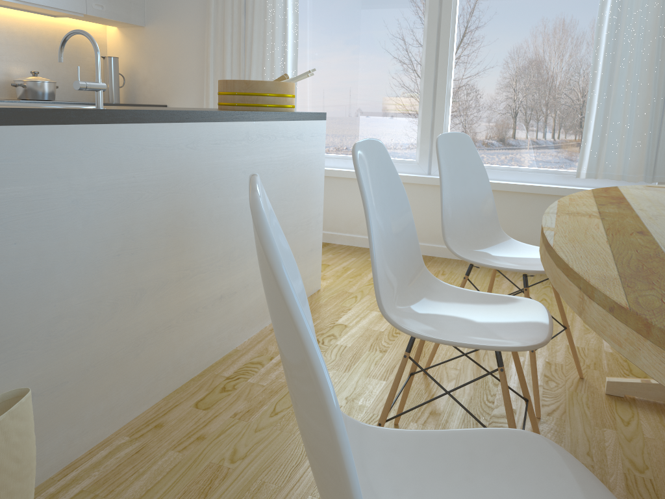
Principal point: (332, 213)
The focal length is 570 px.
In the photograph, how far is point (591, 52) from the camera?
11.4 ft

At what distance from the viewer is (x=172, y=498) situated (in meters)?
1.44

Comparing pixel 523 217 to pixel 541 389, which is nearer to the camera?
pixel 541 389

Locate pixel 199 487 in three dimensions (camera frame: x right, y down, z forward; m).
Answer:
(-0.34, 0.71, 1.48)

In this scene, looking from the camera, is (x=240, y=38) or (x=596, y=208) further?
(x=240, y=38)

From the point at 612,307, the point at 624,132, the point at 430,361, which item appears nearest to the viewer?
the point at 612,307

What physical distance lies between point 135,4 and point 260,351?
3.24 metres

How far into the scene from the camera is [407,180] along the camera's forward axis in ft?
12.7

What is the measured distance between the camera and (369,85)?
4.02 metres

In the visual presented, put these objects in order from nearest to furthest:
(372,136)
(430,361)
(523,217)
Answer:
1. (430,361)
2. (523,217)
3. (372,136)

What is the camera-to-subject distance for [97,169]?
5.08 ft

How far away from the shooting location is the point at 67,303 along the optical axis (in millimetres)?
1497

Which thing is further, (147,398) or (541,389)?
(541,389)

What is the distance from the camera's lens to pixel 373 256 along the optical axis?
1.33 metres

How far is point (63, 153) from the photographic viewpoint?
1.44 metres

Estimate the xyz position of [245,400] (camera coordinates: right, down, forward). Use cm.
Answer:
(-29, 63, 193)

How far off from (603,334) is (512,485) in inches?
9.9

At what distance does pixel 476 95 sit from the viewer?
3762 mm

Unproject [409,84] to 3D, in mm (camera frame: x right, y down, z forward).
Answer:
(524, -879, 3915)

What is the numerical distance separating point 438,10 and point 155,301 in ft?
9.18

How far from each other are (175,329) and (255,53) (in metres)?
2.63

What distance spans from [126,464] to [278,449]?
42 centimetres

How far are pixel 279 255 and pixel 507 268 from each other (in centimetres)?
155
